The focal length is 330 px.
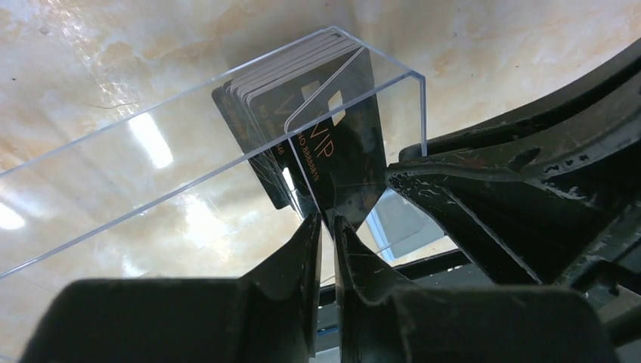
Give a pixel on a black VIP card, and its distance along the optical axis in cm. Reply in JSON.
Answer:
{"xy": [341, 155], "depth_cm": 13.6}

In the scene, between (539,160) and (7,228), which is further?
(7,228)

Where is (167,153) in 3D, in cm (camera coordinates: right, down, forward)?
(-8.7, -1.5, 17.8)

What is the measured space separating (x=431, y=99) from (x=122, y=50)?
160 millimetres

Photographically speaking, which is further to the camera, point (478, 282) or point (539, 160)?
point (478, 282)

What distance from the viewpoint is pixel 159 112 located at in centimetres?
16.1

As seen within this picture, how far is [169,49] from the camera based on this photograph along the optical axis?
142 millimetres

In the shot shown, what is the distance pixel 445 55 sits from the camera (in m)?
0.17

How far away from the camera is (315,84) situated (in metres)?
0.13

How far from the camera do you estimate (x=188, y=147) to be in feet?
0.59

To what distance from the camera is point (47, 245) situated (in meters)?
0.20

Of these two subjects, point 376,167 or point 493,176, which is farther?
point 376,167

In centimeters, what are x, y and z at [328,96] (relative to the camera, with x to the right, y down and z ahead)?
(0.1, -3.3, 12.5)

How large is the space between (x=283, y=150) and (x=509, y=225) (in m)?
0.09

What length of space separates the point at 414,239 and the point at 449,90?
0.14 meters

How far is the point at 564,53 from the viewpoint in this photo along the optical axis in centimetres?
19.2

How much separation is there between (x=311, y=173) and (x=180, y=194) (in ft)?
0.35

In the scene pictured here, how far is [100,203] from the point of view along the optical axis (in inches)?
7.49
